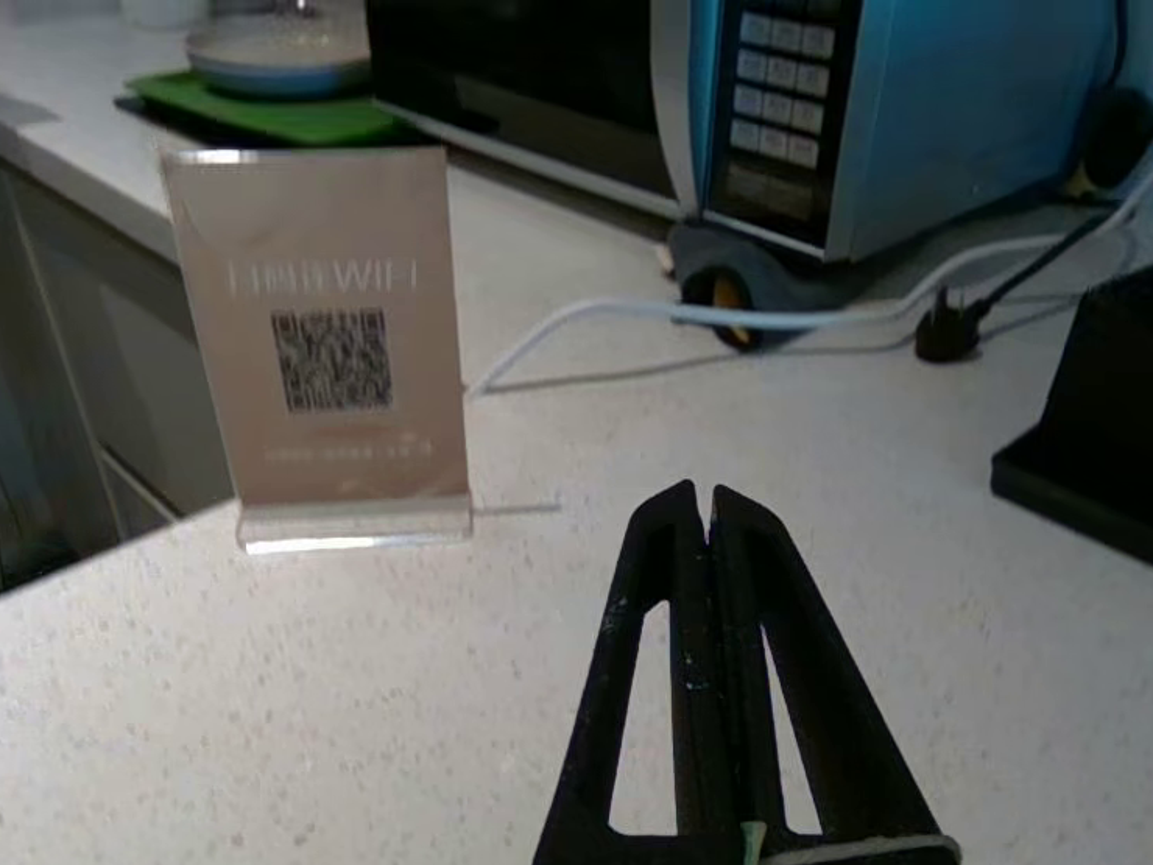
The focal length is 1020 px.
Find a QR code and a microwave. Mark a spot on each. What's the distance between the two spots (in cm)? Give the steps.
QR code: at (327, 340), depth ≈ 40.1 cm
Microwave: at (820, 122), depth ≈ 57.6 cm
Difference across the image ≈ 28.2 cm
Depth difference = 57.6 - 40.1 = 17.5 cm
Total distance = √(difference across the image² + depth difference²) = √(28.2² + 17.5²) = 33.2 cm
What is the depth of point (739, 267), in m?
0.59
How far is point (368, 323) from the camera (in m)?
0.40
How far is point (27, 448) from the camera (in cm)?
151.6
